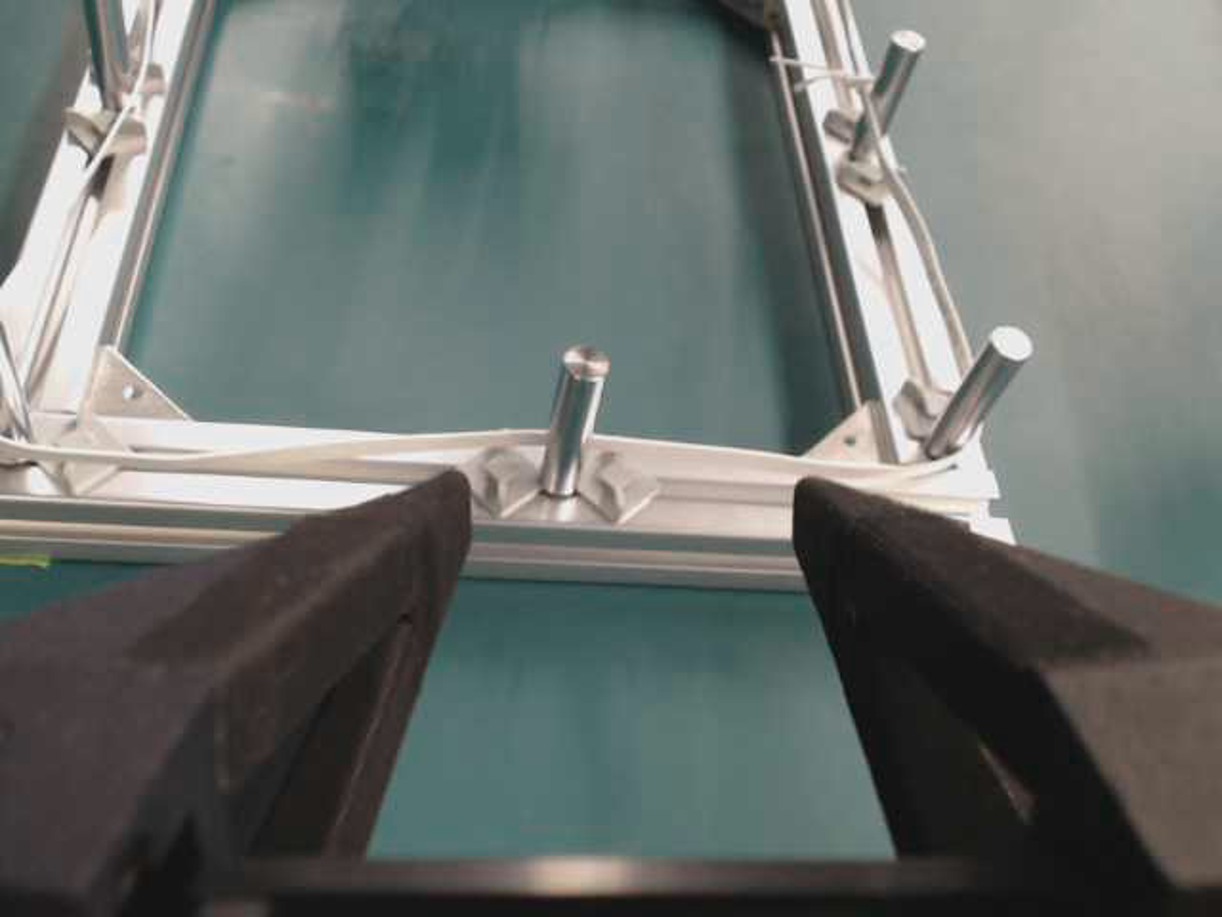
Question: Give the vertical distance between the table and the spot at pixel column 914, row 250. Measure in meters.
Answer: 0.027 m.

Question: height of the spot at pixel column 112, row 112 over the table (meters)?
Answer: 0.034 m.

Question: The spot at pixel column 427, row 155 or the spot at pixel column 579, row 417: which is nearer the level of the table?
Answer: The spot at pixel column 427, row 155.

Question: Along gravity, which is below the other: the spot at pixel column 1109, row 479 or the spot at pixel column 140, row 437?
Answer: The spot at pixel column 1109, row 479.

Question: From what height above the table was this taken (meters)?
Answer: 0.310 m.

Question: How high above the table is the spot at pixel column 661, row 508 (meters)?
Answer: 0.028 m.

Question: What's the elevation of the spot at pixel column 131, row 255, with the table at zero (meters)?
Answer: 0.017 m.

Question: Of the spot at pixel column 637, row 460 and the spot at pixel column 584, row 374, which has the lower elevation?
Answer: The spot at pixel column 637, row 460.

